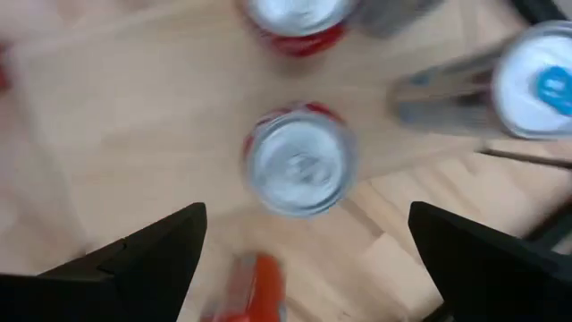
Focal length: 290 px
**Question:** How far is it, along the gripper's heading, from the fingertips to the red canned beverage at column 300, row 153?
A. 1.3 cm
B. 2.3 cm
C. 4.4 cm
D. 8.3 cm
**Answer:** C

